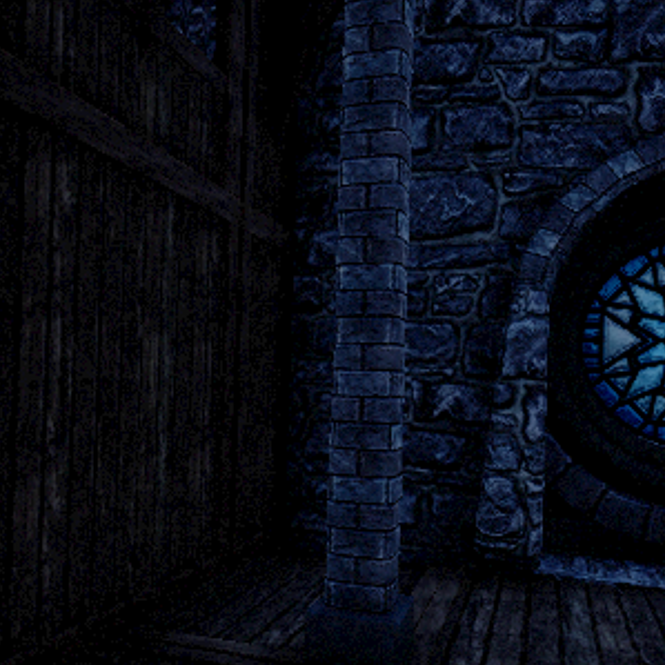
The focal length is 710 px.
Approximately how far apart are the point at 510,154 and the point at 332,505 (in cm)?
406

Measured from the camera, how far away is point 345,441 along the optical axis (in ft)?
13.4

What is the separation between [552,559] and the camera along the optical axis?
6.91m

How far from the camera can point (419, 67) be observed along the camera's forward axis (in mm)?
7049

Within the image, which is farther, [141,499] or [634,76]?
[634,76]

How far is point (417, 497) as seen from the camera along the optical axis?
6.70m

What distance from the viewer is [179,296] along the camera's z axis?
497 centimetres

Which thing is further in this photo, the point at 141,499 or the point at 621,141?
the point at 621,141

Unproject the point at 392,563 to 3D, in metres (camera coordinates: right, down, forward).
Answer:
(0.34, 1.34, 4.05)

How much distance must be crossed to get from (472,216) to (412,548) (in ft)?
10.4

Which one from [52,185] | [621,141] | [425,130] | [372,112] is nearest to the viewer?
[52,185]

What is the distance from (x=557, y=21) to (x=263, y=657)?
19.4 feet

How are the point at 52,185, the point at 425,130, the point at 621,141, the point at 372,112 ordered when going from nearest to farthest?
1. the point at 52,185
2. the point at 372,112
3. the point at 621,141
4. the point at 425,130

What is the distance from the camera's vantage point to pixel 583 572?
254 inches

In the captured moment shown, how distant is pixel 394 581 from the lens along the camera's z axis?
162 inches

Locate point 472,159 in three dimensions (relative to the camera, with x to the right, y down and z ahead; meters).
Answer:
(1.28, -1.59, 6.83)

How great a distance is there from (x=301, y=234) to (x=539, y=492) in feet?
11.0

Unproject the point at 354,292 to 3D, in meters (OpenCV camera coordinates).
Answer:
(0.12, -0.22, 4.15)

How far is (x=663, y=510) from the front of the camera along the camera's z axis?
692 centimetres

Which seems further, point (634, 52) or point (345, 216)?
point (634, 52)

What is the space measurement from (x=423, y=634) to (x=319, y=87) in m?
5.25

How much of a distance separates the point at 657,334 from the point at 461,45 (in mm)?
3407

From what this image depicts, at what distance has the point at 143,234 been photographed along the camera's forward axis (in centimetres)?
451
